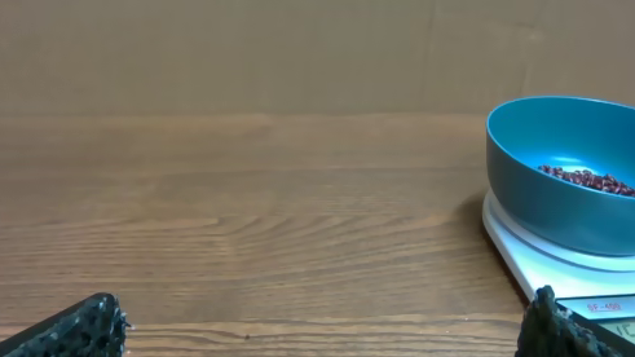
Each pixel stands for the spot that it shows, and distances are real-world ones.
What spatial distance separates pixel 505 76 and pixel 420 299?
1.373 ft

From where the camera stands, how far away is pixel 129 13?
0.543 meters

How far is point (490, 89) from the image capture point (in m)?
0.604

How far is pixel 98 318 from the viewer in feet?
0.286

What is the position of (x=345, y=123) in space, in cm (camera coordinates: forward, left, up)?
(57.0, -3.9, 7.5)

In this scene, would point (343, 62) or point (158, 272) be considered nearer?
point (158, 272)

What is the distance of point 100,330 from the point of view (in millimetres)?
88

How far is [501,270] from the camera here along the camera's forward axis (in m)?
0.330

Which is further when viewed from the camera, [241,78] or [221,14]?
[241,78]

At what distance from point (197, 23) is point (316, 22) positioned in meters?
0.157

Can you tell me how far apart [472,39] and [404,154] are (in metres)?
0.210

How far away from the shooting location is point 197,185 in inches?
17.32

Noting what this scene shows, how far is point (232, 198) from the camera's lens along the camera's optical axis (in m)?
0.420

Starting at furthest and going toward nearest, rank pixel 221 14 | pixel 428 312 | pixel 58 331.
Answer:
pixel 221 14 > pixel 428 312 > pixel 58 331

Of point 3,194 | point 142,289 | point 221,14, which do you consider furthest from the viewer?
point 221,14

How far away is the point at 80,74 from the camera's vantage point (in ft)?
1.915

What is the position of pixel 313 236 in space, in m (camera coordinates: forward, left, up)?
(0.370, 0.003, -0.050)

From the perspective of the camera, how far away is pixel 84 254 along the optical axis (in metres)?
0.354

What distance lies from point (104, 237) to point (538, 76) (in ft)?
1.931

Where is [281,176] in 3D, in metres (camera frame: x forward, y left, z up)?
(0.455, 0.039, 0.002)

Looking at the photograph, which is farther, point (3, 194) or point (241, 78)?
point (241, 78)

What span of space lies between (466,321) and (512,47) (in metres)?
0.433

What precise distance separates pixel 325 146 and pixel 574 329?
0.441 metres
